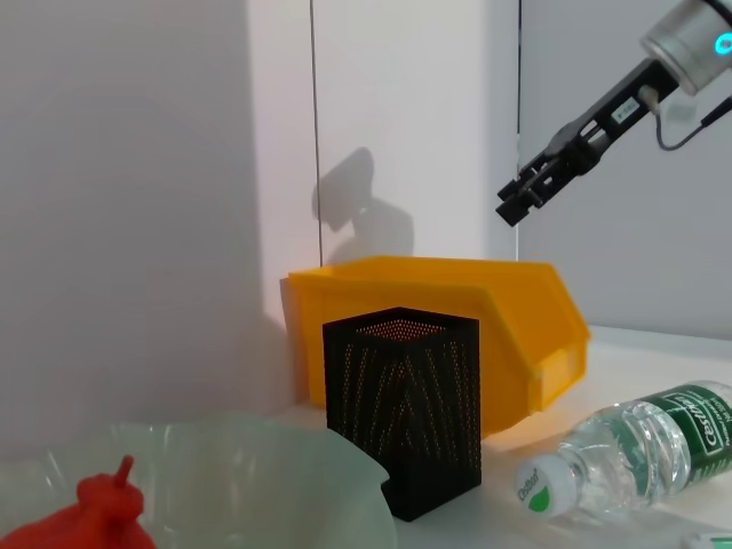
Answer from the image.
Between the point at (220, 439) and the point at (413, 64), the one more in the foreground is the point at (220, 439).
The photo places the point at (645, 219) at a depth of 0.879 m.
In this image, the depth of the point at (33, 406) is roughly 0.435 m.
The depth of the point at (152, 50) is 0.488 m.
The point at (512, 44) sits 0.931 m from the camera.
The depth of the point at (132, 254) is 0.483 m.
